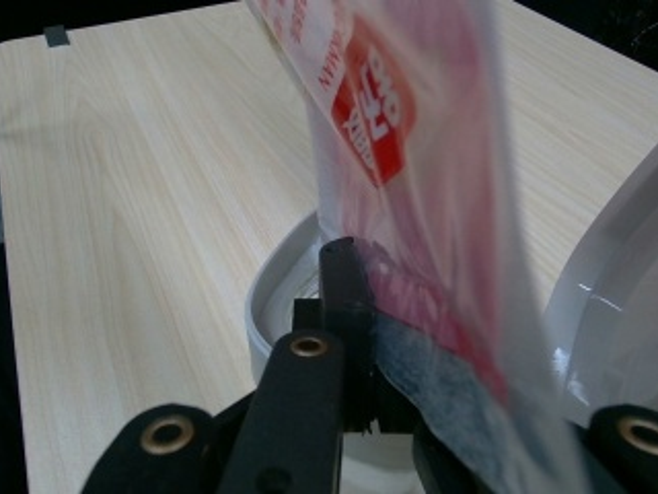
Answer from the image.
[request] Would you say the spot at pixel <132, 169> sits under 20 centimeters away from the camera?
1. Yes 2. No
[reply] 2
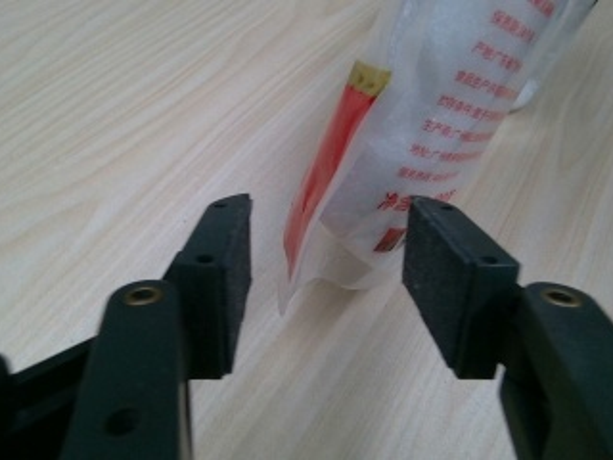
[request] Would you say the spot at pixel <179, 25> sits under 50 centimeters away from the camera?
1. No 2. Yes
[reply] 2
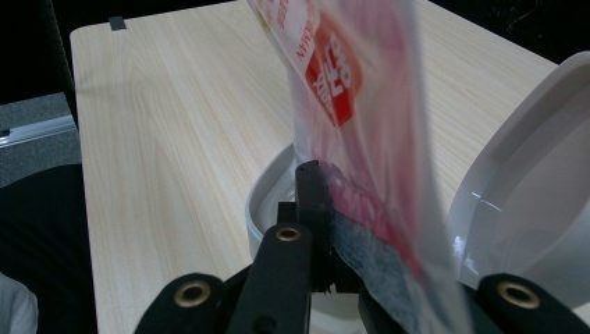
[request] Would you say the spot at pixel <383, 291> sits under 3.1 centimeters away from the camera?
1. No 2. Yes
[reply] 1
